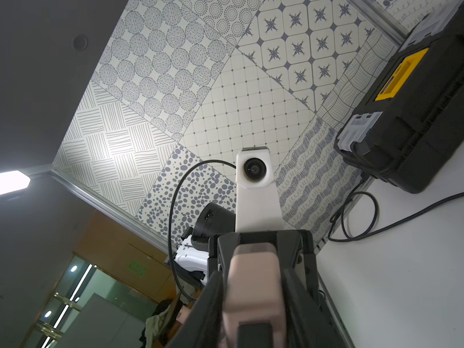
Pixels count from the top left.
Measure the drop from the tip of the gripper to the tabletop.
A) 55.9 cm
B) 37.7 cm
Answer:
B) 37.7 cm
